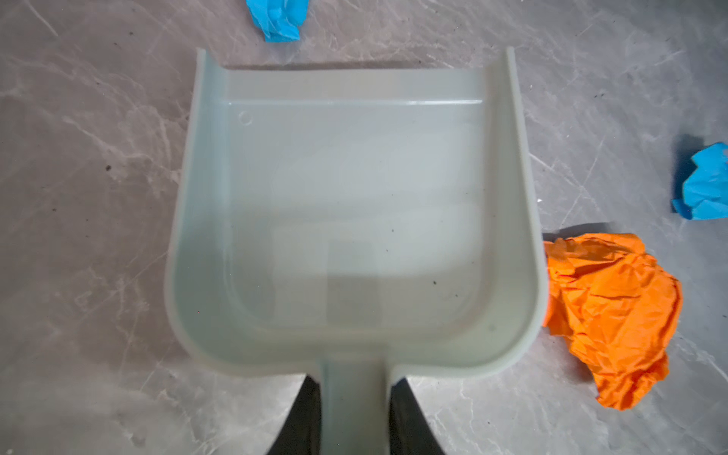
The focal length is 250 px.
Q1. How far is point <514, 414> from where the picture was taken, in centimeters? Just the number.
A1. 16.8

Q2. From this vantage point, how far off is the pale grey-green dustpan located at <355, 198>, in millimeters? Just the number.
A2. 113

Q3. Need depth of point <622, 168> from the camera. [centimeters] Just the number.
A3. 18.3

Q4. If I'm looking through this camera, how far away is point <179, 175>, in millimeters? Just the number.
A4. 132

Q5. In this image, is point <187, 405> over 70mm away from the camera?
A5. yes

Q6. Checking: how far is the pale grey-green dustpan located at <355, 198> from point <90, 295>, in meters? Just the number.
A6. 0.137

